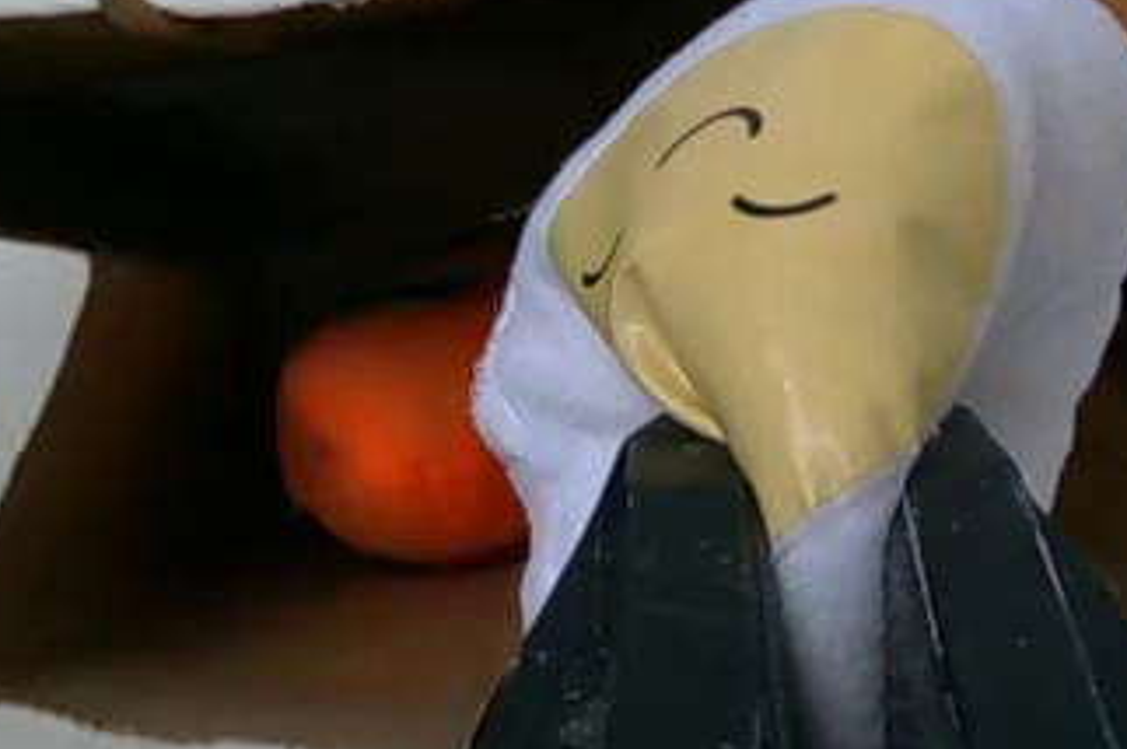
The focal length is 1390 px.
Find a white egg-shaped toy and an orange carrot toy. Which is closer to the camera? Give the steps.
White egg-shaped toy: pixel (831, 267), depth: about 8.0 cm
Orange carrot toy: pixel (390, 439), depth: about 22.2 cm
Compare the depths: 8.0 < 22.2
Closer to the camera: white egg-shaped toy
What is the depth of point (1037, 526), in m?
0.073
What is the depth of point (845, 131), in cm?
8.7
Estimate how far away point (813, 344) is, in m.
0.077
